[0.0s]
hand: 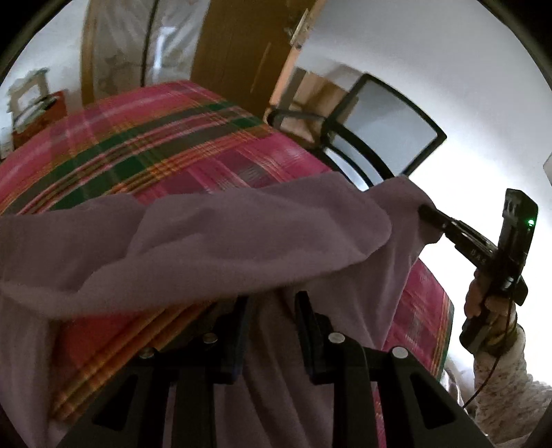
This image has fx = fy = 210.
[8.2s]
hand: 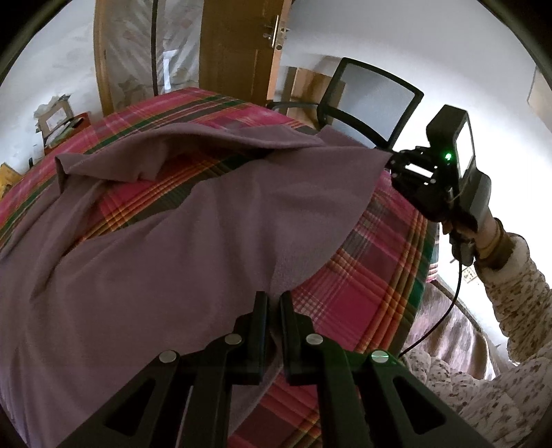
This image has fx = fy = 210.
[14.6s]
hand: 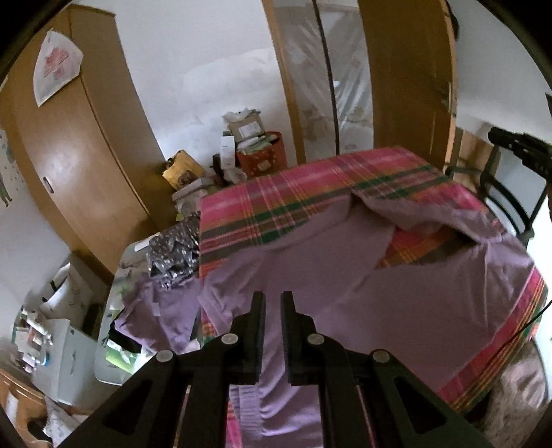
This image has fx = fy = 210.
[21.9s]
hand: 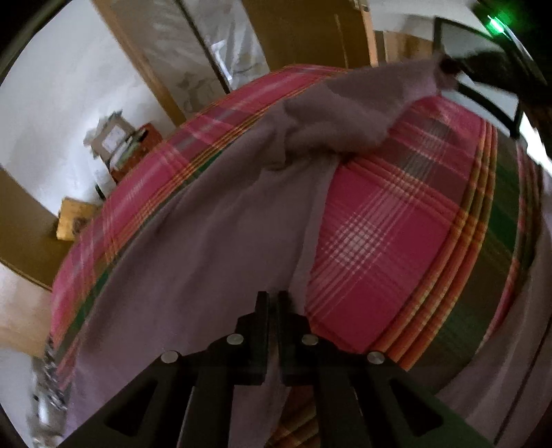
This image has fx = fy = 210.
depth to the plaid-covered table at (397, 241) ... 12.5cm
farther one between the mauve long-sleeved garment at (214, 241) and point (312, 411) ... the mauve long-sleeved garment at (214, 241)
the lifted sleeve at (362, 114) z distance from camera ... 15.1cm
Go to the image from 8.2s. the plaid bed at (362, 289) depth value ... 18.8cm
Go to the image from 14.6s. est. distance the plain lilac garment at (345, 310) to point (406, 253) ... 17.4cm
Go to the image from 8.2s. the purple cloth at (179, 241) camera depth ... 18.0cm
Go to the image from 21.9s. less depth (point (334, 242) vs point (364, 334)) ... point (364, 334)
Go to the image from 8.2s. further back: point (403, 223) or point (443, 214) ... point (403, 223)
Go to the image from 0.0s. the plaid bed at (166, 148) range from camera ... 20.6cm
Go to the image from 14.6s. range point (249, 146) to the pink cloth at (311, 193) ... 86.7cm
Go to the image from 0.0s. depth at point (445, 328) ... 20.8cm
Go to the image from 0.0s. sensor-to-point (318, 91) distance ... 83.7cm
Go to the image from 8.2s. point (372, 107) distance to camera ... 74.0cm
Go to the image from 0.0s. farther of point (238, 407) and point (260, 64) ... point (260, 64)
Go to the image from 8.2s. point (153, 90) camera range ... 115.6cm
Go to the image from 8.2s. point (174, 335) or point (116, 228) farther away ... point (116, 228)
